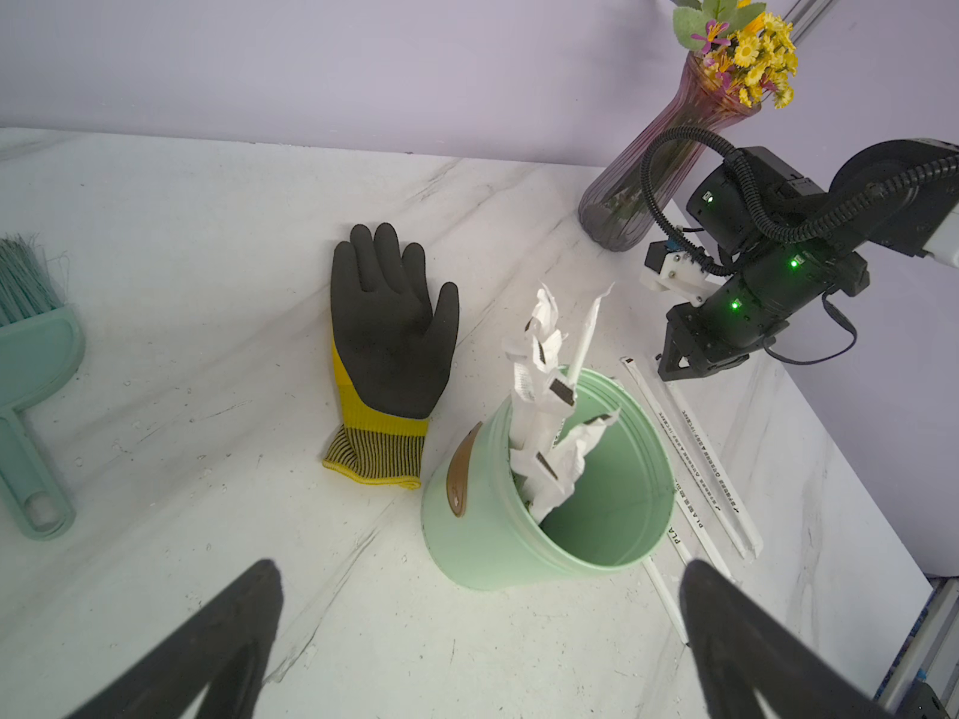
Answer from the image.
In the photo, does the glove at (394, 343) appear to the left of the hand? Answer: Yes
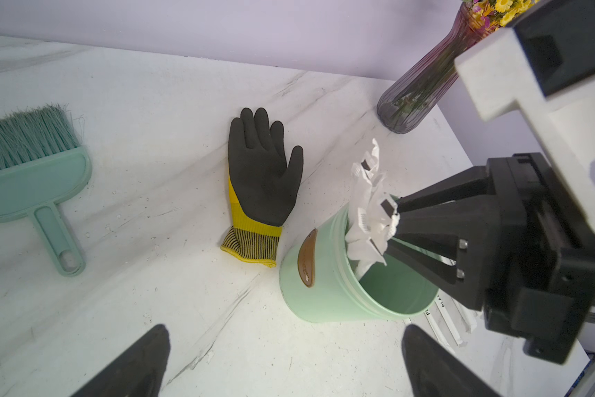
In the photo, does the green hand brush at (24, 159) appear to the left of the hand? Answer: Yes
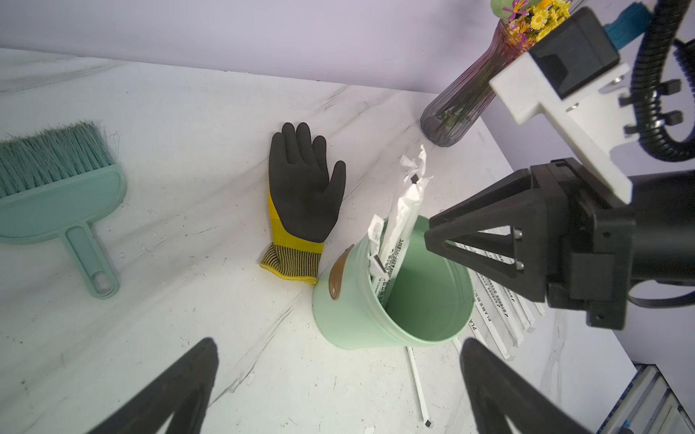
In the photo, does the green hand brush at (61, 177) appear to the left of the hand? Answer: Yes
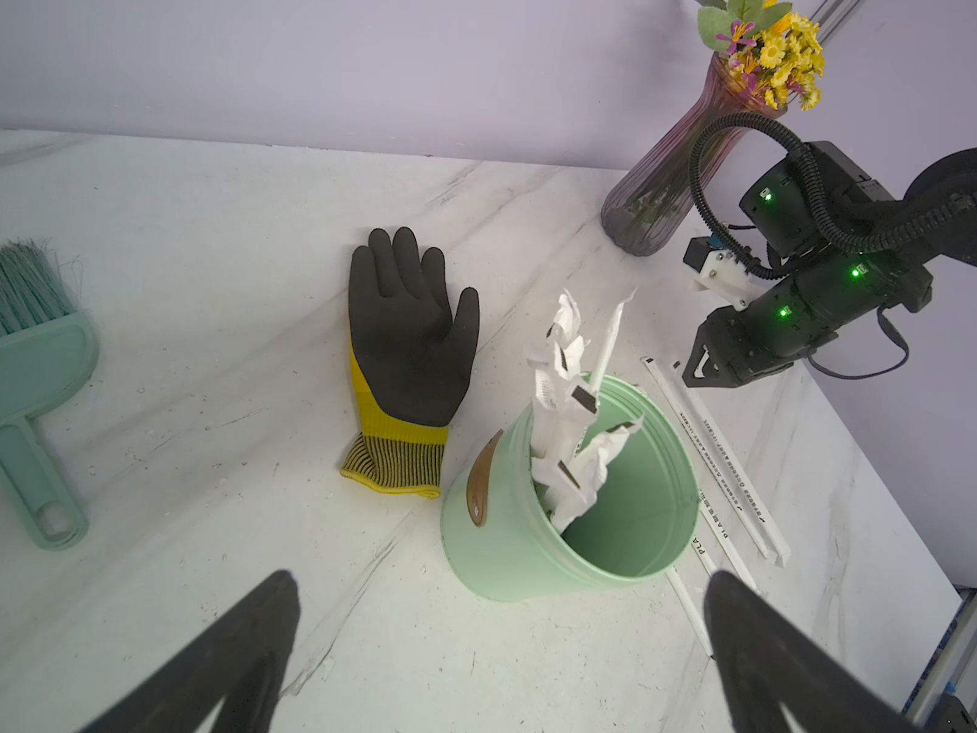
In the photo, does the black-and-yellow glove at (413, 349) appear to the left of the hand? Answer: Yes
